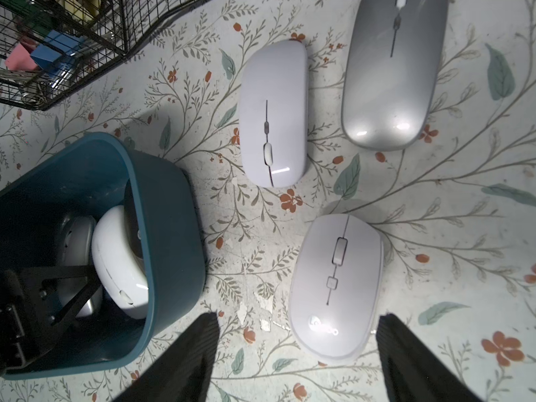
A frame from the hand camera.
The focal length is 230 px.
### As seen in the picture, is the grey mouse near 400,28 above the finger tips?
yes

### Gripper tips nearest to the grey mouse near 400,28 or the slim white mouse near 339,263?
the slim white mouse

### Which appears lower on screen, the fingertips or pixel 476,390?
pixel 476,390

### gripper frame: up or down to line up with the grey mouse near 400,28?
up

